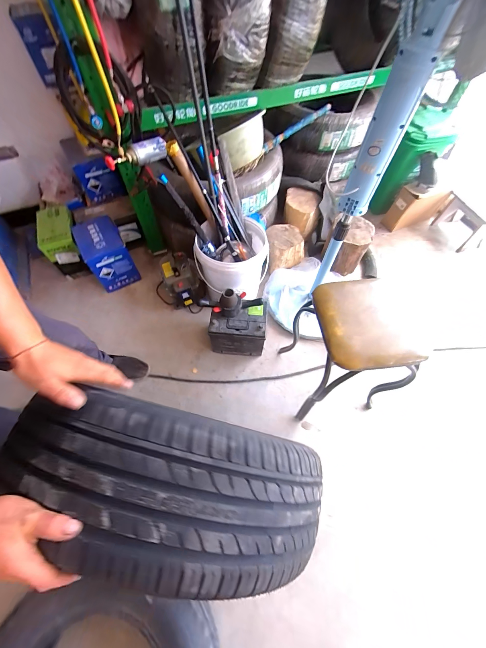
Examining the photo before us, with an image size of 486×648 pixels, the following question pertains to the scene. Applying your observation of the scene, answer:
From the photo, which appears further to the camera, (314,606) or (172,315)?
(172,315)

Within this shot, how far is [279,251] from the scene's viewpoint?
1.269m

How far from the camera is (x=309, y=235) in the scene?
1479 mm

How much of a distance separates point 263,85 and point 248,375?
1.204 metres

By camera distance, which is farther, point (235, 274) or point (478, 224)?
point (478, 224)

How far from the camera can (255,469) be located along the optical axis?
37.7 cm

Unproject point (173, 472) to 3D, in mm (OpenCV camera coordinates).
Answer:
(-92, 196, 338)

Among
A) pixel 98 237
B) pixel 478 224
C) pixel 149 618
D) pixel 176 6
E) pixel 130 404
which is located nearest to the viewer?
pixel 130 404

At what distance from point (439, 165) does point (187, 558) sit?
1959mm

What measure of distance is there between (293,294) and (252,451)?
956 mm

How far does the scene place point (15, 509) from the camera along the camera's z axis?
307mm

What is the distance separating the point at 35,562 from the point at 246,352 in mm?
886

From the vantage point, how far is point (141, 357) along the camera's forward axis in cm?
113.9

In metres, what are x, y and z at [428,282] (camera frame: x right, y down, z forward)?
(1.099, -0.248, 1.514)

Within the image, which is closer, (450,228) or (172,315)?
(172,315)

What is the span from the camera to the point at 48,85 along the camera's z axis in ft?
3.450

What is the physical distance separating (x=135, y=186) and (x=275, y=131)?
74.0cm

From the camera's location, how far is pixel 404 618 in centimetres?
73.8

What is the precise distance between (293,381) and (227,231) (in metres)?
0.690

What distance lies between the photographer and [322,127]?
49.99 inches

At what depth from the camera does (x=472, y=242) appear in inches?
57.69

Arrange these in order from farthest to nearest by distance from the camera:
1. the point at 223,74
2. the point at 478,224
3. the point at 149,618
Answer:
1. the point at 478,224
2. the point at 223,74
3. the point at 149,618

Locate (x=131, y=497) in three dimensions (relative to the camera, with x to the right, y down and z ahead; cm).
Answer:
(-14.1, 21.8, 32.2)
